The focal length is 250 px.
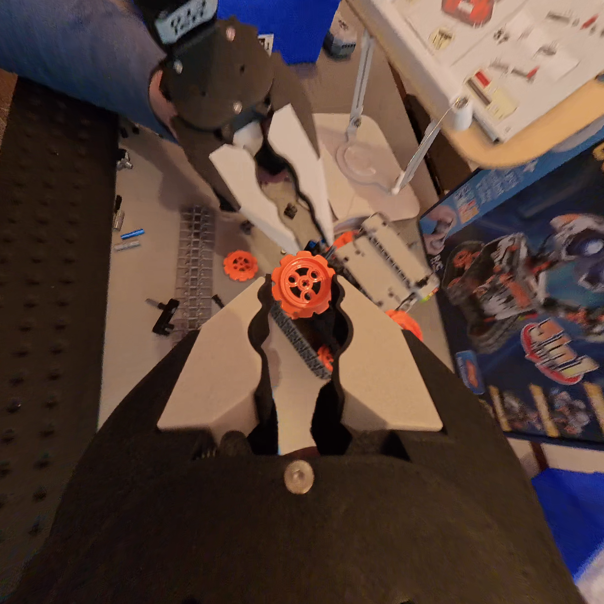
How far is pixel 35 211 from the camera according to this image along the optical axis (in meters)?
0.249

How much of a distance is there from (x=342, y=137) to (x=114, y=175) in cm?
34.9

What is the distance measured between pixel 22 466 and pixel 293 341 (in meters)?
0.237

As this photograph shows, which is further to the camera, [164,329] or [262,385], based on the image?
[164,329]

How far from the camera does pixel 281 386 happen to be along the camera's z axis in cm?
28.1

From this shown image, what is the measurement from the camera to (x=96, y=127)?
0.975ft

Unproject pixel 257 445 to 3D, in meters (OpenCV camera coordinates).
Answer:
(-0.043, 0.141, 0.248)

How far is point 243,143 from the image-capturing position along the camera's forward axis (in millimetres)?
199

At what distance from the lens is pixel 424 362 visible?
80 mm

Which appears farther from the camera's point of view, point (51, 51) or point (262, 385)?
point (51, 51)

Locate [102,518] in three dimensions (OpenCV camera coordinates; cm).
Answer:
(-3.7, 4.0, 4.7)

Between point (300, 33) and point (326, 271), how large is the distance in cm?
51.3

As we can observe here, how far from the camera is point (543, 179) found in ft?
0.864

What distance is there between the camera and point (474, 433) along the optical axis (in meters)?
0.061

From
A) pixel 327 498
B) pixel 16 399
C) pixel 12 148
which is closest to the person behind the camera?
pixel 327 498

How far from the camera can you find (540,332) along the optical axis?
0.257 meters

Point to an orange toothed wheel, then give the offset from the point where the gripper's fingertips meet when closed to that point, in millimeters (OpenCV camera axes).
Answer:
(304, 285), offset (1, 5, 1)

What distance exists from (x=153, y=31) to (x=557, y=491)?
542mm
